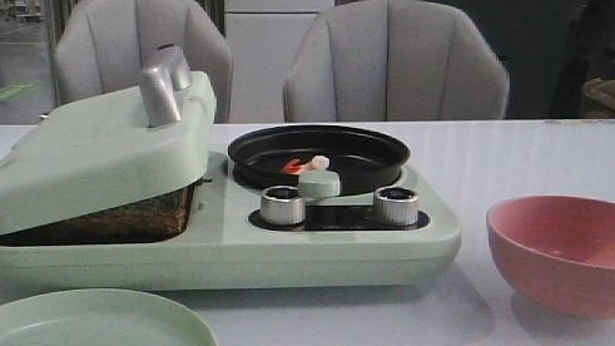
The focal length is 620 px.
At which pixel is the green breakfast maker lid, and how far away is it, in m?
(105, 156), 0.406 m
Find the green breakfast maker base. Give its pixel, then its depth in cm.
(227, 245), 42.7 cm
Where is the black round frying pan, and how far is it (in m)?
(366, 161), 0.612 m
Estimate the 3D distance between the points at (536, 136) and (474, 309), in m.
0.556
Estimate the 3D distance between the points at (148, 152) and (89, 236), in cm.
7.8
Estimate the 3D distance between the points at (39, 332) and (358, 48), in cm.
116.8
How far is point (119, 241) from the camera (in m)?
0.433
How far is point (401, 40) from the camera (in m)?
1.411
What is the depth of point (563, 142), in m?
0.876
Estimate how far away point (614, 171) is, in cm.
75.8
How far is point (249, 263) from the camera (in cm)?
42.8
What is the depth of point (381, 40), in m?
1.424
